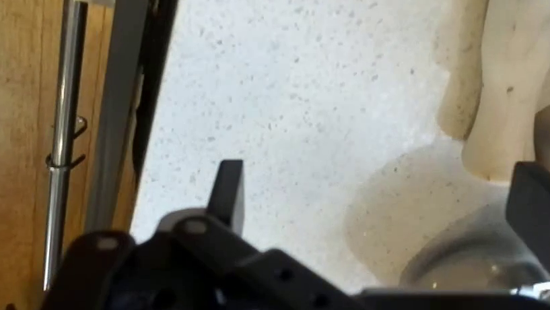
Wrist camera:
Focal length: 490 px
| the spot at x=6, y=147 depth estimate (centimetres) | 147 |
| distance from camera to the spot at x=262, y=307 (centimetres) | 9 |
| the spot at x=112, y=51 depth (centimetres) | 32 |
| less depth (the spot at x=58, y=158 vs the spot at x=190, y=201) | spot at x=190, y=201 |
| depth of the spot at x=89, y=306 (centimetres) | 9 |
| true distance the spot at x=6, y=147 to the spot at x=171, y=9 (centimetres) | 139 |
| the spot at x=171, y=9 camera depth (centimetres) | 29 |
